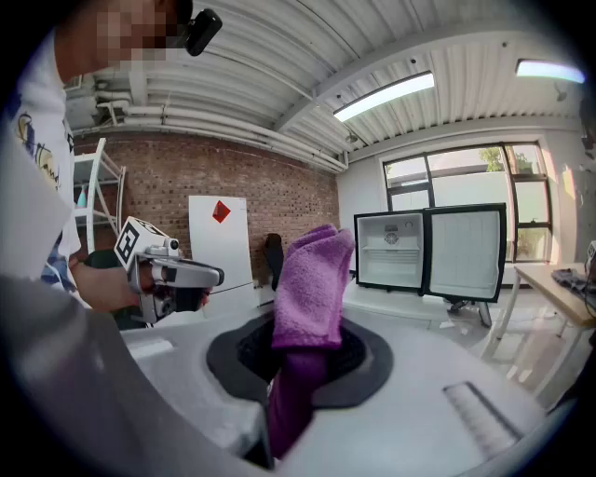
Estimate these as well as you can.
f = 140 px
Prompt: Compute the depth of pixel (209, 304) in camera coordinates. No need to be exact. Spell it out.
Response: ninety-five centimetres

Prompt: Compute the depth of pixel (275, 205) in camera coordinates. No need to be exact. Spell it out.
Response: two hundred seven centimetres

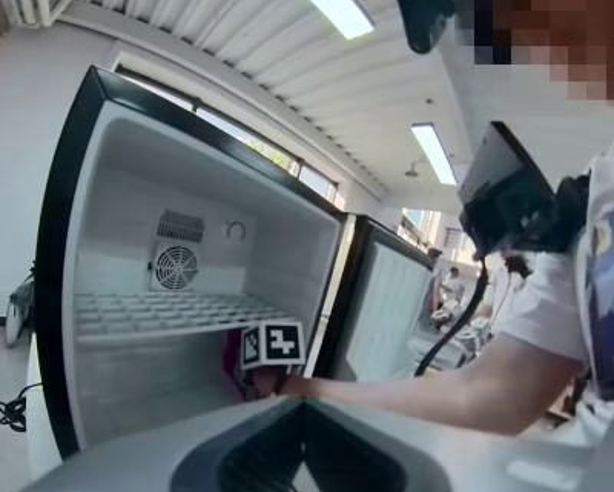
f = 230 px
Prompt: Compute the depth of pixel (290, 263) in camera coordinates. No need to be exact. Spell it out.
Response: forty-one centimetres

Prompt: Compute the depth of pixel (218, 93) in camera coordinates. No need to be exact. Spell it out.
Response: two hundred ten centimetres

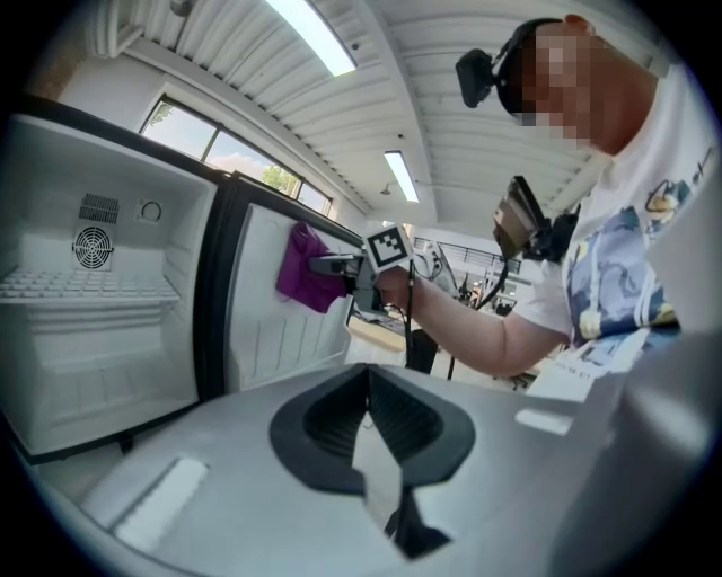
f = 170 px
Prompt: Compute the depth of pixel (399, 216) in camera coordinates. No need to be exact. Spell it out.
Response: three hundred seventy-eight centimetres

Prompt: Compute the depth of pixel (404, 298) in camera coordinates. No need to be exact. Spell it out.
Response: thirty centimetres

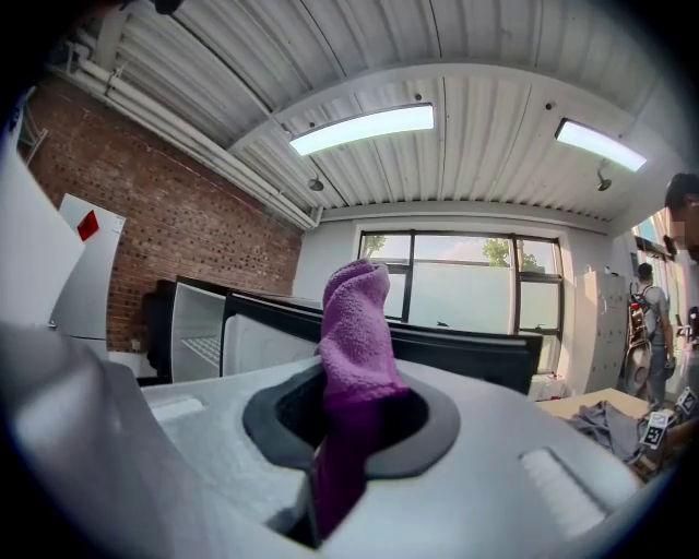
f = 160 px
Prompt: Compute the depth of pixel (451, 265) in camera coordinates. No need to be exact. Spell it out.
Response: two hundred twenty-four centimetres

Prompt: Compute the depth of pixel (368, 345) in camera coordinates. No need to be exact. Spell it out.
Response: eight centimetres

